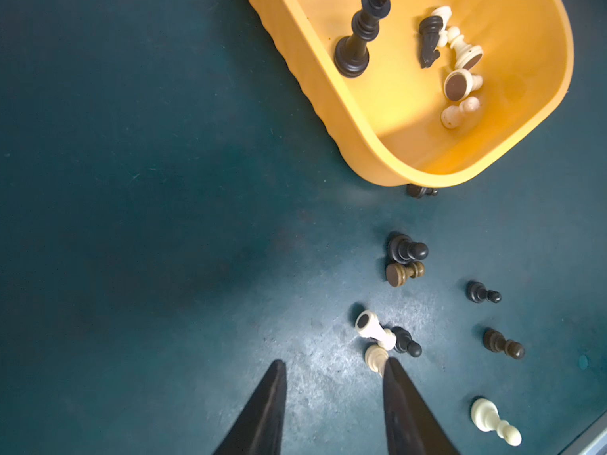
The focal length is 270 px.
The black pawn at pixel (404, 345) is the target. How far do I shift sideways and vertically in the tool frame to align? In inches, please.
Move 2.0 inches right and 2.5 inches down.
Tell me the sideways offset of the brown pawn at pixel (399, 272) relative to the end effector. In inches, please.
It comes to 1.8 inches right.
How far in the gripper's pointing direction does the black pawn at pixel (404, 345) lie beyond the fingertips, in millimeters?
70 millimeters ahead.
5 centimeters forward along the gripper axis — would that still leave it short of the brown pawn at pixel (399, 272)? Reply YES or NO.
YES
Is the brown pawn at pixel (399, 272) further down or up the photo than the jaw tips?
The brown pawn at pixel (399, 272) is further up in the photo.
